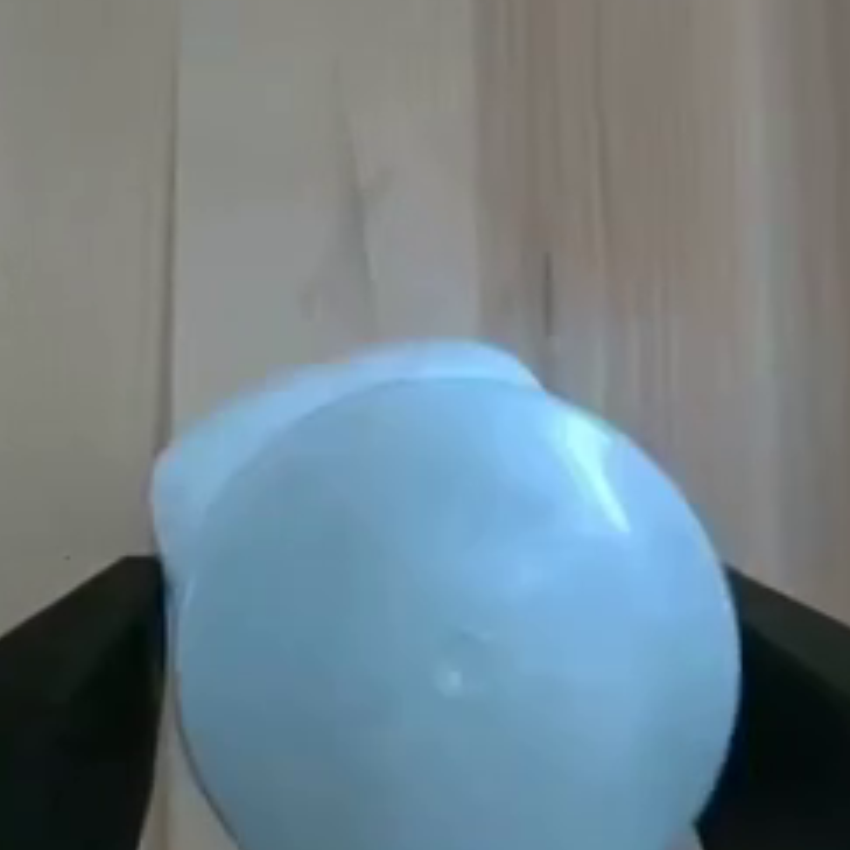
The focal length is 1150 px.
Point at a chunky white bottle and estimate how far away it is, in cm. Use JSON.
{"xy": [452, 634], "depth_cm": 7.4}
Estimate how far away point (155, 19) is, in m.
0.165
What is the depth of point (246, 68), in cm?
16.5
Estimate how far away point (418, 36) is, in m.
0.167
